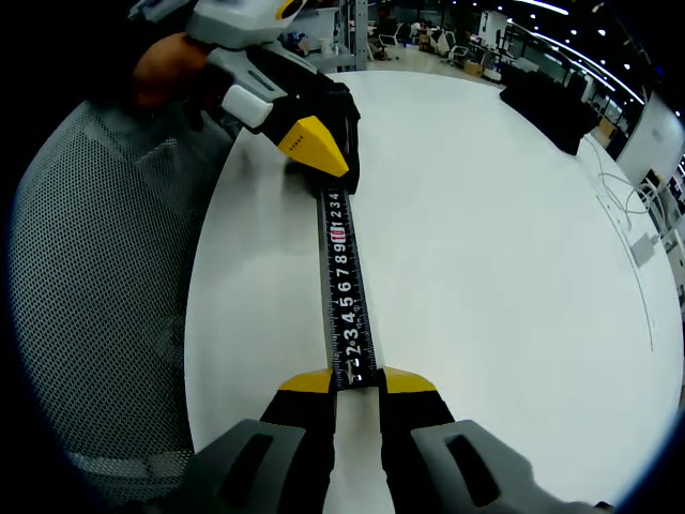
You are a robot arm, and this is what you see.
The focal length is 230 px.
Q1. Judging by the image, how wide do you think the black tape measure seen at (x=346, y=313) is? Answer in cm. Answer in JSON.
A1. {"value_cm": 2.3}

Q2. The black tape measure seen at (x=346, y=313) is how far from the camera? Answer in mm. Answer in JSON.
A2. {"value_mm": 129}

